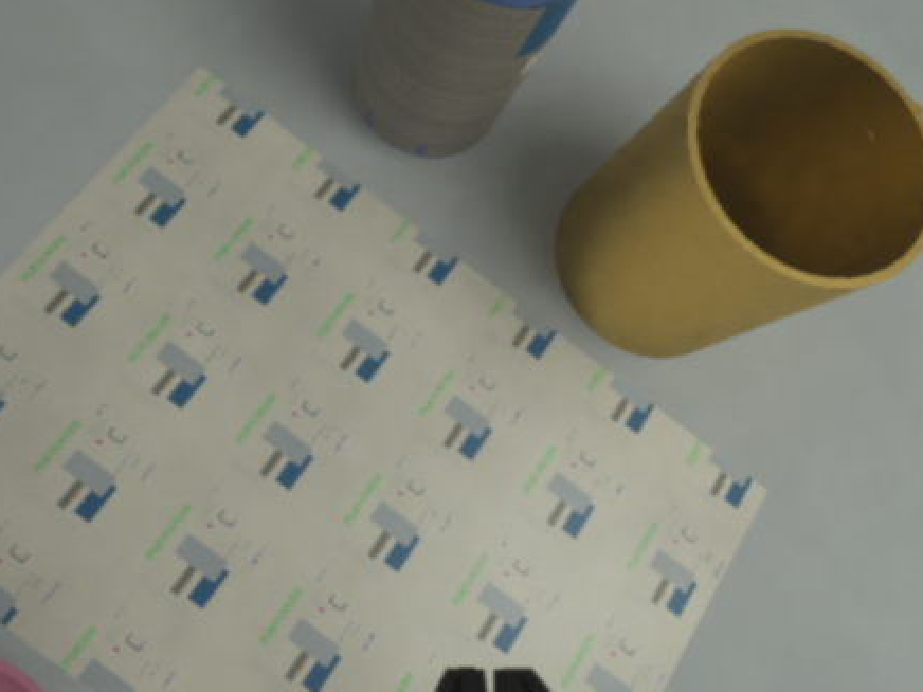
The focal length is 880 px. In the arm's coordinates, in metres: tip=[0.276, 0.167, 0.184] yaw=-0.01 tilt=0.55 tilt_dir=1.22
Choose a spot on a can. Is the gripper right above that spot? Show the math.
Can: at (471, 3)
Where the gripper would land: (307, 581)
Error right in the picture ≈ 0.034 m
Error up in the picture ≈ 0.173 m
Picture right, in the arm's axes = (cos(yaw), sin(yaw)) = (cos(-0.01), sin(-0.01)) = (1.000, -0.010)
Picture up, in the arm's axes = (-sin(yaw), cos(yaw)) = (0.010, 1.000)
Move = error right * picture right + error up * picture up = 0.034 * (1.000, -0.010) + 0.173 * (0.010, 1.000) = (0.036, 0.173) m
Goal = tip + move = (0.276, 0.167) + (0.036, 0.173) = (0.312, 0.340) m
Length of the move = sqrt(0.036^2 + 0.173^2) = 0.177 m
Lined up (within 0.02 m)? 0.177 >= 0.02, so no
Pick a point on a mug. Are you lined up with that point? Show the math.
Mug: at (777, 174)
Where the gripper would land: (307, 581)
Error right in the picture ≈ 0.180 m
Error up in the picture ≈ 0.156 m
Picture right, in the arm's axes = (cos(yaw), sin(yaw)) = (cos(-0.01), sin(-0.01)) = (1.000, -0.010)
Picture up, in the arm's axes = (-sin(yaw), cos(yaw)) = (0.010, 1.000)
Move = error right * picture right + error up * picture up = 0.180 * (1.000, -0.010) + 0.156 * (0.010, 1.000) = (0.182, 0.154) m
Goal = tip + move = (0.276, 0.167) + (0.182, 0.154) = (0.458, 0.321) m
Length of the move = sqrt(0.182^2 + 0.154^2) = 0.238 m
Lined up (within 0.02 m)? 0.238 >= 0.02, so no
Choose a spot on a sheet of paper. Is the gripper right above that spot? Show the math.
Sheet of paper: at (288, 447)
Where the gripper would land: (307, 581)
Error right in the picture ≈ -0.008 m
Error up in the picture ≈ 0.049 m
Picture right, in the arm's axes = (cos(yaw), sin(yaw)) = (cos(-0.01), sin(-0.01)) = (1.000, -0.010)
Picture up, in the arm's axes = (-sin(yaw), cos(yaw)) = (0.010, 1.000)
Move = error right * picture right + error up * picture up = -0.008 * (1.000, -0.010) + 0.049 * (0.010, 1.000) = (-0.008, 0.049) m
Goal = tip + move = (0.276, 0.167) + (-0.008, 0.049) = (0.268, 0.216) m
Length of the move = sqrt((-0.008)^2 + 0.049^2) = 0.050 m
Lined up (within 0.02 m)? 0.050 >= 0.02, so no
